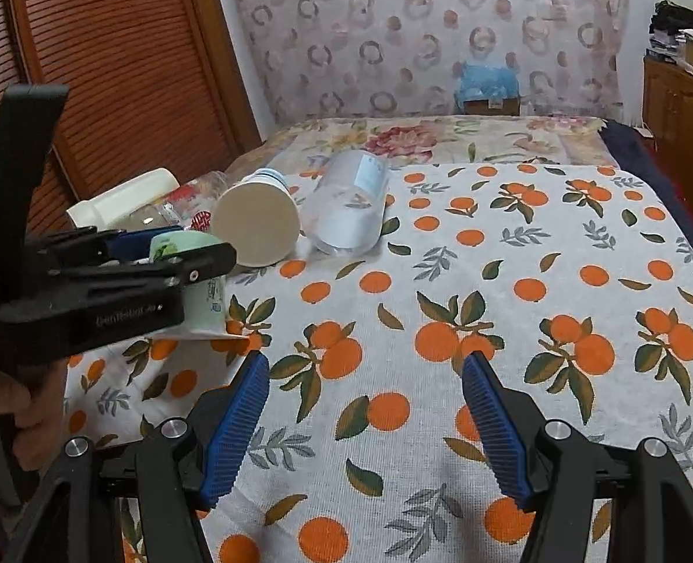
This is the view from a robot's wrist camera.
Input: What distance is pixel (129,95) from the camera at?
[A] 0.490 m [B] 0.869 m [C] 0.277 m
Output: B
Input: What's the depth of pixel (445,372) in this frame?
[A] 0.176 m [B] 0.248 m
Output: A
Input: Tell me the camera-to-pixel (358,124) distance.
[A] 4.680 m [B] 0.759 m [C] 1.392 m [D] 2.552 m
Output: C
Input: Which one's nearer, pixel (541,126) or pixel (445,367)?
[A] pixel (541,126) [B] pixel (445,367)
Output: B
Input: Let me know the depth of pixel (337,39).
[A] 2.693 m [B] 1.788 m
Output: B
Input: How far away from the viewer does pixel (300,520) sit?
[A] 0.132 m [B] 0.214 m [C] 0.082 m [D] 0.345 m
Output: A
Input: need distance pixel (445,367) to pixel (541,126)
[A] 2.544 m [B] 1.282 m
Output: B
